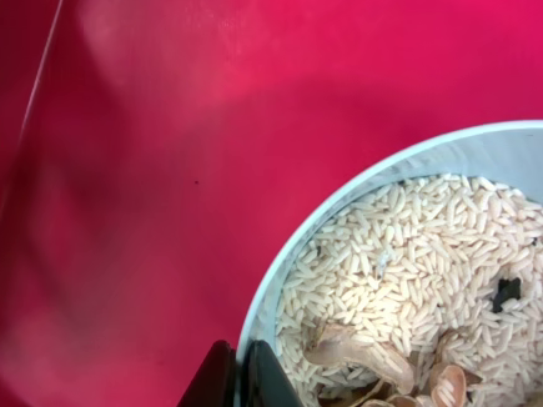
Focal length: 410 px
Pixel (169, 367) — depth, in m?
The distance between the lens and pixel (169, 367) is 0.136 m.
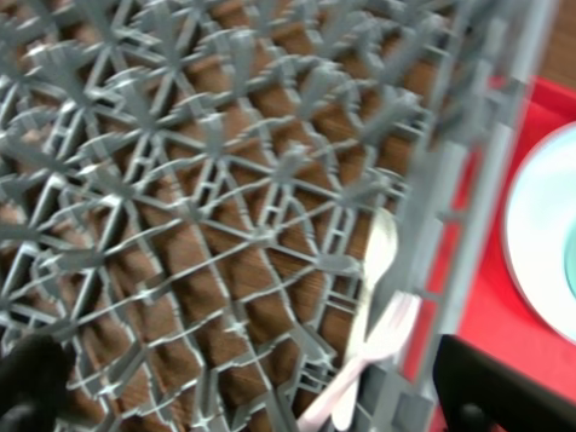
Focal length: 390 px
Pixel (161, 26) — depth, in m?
The distance between the lens and pixel (161, 26) is 0.250 m.
